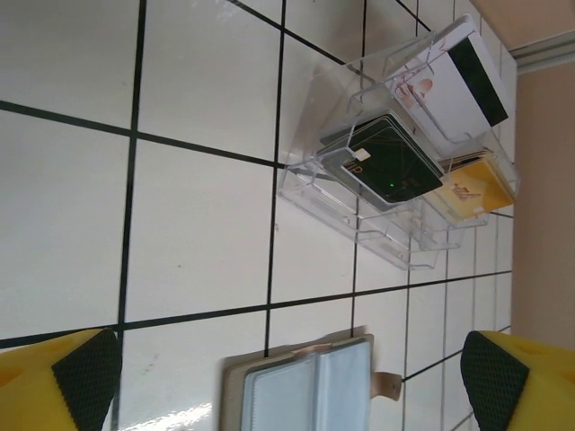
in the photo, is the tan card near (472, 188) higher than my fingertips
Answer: Yes.
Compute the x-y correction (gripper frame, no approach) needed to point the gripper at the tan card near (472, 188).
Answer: Right by 6.1 inches, down by 1.5 inches.
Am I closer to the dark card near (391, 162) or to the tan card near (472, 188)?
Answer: The dark card.
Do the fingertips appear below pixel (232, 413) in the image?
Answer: No.
